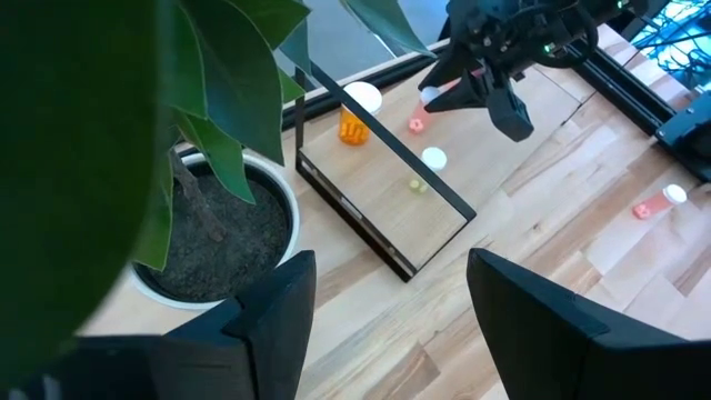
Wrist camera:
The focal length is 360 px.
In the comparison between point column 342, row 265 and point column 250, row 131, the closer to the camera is point column 250, row 131.
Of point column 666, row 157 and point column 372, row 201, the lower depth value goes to point column 372, row 201.
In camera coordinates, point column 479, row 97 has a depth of 0.358 m.
